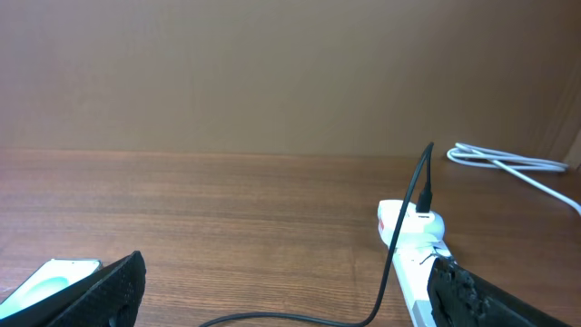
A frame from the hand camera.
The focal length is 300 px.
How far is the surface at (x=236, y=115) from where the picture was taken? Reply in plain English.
The camera sees the surface at (x=236, y=115) at a depth of 618 millimeters.
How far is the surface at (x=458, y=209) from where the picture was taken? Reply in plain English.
The camera sees the surface at (x=458, y=209) at a depth of 463 millimeters.
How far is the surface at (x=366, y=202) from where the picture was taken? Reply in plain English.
The camera sees the surface at (x=366, y=202) at a depth of 479 millimeters.
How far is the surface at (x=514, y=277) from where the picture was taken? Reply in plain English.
The camera sees the surface at (x=514, y=277) at a depth of 336 millimeters.
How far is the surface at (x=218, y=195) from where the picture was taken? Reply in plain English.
The camera sees the surface at (x=218, y=195) at a depth of 492 millimeters.
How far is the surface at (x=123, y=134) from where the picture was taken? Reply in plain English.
The camera sees the surface at (x=123, y=134) at a depth of 647 millimeters.
